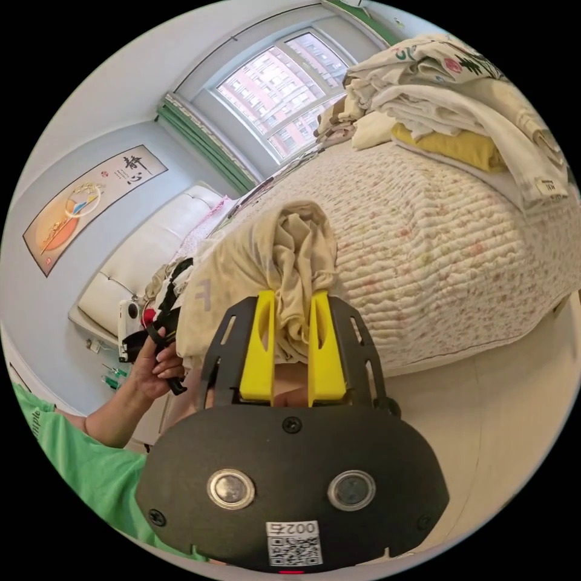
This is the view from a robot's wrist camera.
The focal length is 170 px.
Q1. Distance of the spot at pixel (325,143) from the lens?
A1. 803 millimetres.

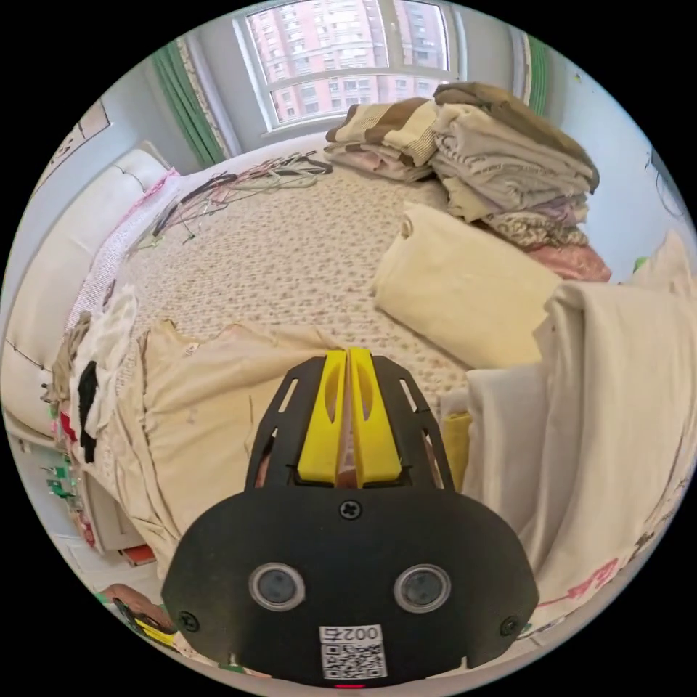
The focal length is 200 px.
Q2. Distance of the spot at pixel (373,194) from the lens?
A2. 452 millimetres.

